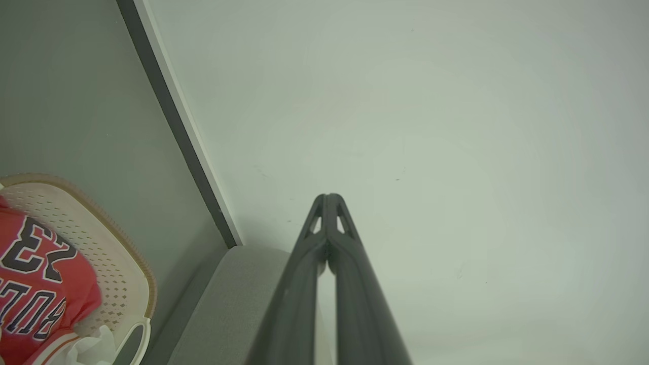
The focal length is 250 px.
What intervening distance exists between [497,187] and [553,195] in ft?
0.492

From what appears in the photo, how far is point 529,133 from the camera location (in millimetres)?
550

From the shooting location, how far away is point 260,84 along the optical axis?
21.81 inches

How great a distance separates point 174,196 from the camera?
0.646 meters

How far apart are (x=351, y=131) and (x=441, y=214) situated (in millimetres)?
367

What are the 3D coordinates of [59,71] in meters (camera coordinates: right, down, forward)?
(-0.444, -0.173, 0.383)

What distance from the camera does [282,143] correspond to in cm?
62.9

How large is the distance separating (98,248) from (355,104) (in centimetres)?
53.6

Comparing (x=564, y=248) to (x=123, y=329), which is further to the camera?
(x=564, y=248)

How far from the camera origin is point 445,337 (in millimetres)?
1075

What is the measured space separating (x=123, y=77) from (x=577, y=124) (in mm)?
992

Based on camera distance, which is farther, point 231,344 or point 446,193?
point 446,193

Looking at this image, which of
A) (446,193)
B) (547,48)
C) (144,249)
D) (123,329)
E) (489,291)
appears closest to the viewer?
(123,329)

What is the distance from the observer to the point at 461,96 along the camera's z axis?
530 millimetres

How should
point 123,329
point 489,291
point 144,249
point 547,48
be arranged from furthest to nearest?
point 489,291
point 144,249
point 547,48
point 123,329

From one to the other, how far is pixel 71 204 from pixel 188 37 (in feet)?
1.285

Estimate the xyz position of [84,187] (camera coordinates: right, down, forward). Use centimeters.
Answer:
(-43.1, 2.3, 42.3)

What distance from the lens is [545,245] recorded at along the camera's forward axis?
722 millimetres

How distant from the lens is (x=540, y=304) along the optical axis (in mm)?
886

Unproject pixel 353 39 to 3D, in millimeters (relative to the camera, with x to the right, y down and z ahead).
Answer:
(56, -272, 491)

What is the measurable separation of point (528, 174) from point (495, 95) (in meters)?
0.236

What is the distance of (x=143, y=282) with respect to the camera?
396 mm

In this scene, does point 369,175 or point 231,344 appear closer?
point 231,344
